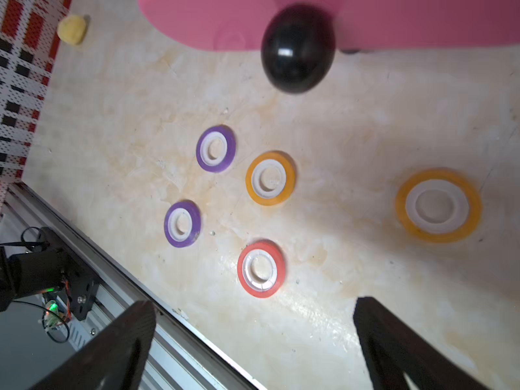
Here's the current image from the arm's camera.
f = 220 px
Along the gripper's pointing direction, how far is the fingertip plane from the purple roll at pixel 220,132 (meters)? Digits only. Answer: 0.221
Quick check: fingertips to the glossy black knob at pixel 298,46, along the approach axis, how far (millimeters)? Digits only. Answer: 42
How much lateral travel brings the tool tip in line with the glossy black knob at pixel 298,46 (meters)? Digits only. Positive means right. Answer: 0.018
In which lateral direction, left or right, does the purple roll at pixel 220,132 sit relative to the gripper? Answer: left
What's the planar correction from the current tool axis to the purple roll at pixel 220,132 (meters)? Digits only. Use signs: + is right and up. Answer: (-0.042, 0.026)
